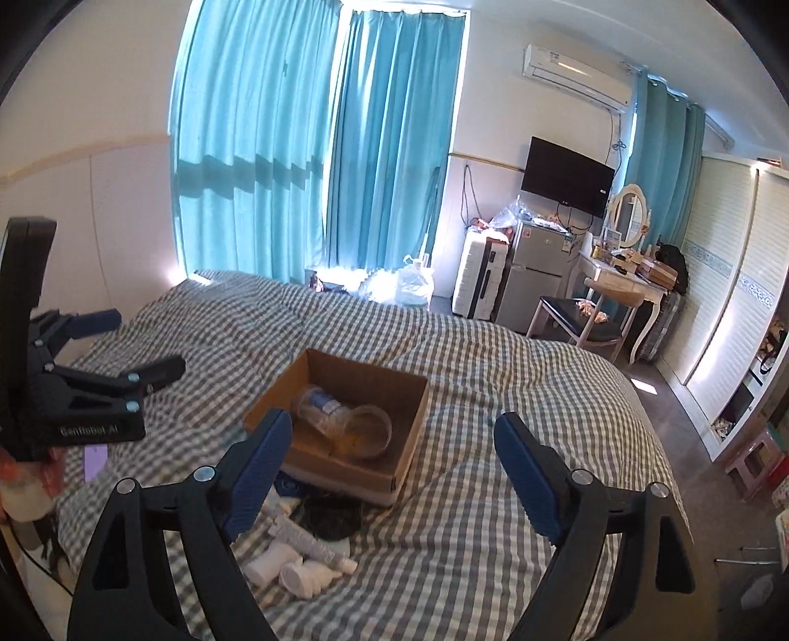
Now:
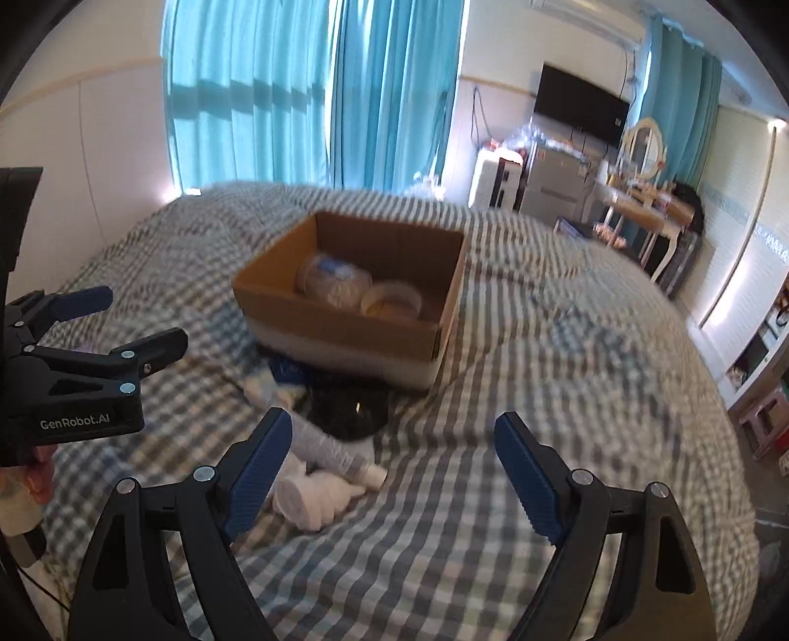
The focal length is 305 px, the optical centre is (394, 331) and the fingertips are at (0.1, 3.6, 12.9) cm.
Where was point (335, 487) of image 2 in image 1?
[322, 572]
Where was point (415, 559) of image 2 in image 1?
[369, 620]
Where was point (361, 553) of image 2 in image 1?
[337, 614]
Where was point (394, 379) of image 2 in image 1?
[366, 498]
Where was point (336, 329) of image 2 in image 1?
[323, 467]
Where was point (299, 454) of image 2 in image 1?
[297, 549]
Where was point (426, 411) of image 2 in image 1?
[389, 520]
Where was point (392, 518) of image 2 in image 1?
[359, 594]
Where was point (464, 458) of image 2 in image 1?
[410, 558]
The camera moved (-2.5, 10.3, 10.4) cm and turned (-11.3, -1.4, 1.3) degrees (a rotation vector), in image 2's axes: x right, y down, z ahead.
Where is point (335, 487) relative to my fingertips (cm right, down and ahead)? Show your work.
Match in image 1: (322, 572)
Lens distortion: too large to triangulate
Depth ≈ 22.0 cm
Right of the camera ≈ -4.7 cm
Down from the camera ≈ 12.6 cm
From the fingertips = (right, down, depth) - fingertips = (-4.7, 12.6, 22.0) - (0.1, 3.6, 12.9) = (-4.8, 9.0, 9.1) cm
Would closing now pinch that exact spot? no
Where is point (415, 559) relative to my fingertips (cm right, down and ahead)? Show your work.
Match in image 1: (369, 620)
Lens distortion: too large to triangulate
Depth ≈ 14.2 cm
Right of the camera ≈ 1.3 cm
Down from the camera ≈ 13.4 cm
From the fingertips = (right, down, depth) - fingertips = (1.3, 13.4, 14.2) - (0.1, 3.6, 12.9) = (1.2, 9.8, 1.3) cm
Would closing now pinch that exact spot? no
